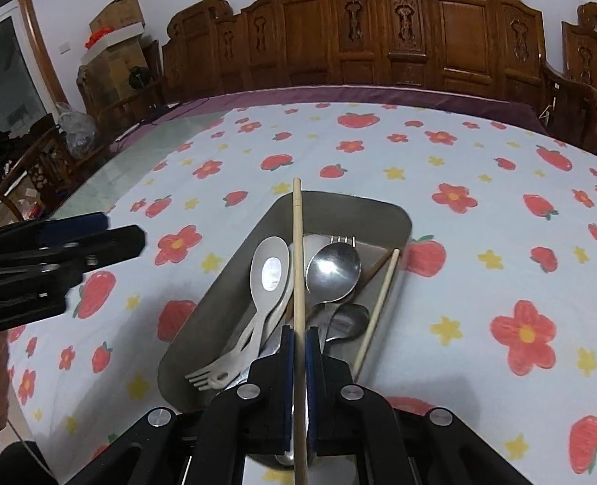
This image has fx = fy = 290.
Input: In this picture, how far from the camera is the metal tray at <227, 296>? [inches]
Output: 8.5 in
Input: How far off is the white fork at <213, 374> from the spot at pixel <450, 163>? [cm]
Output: 38.3 cm
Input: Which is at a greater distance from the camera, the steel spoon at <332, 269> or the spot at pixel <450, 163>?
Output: The spot at pixel <450, 163>
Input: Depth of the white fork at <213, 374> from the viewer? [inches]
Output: 7.4 in
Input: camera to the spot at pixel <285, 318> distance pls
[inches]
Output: 8.8 in
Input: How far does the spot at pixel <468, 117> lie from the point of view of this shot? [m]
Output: 0.463 m
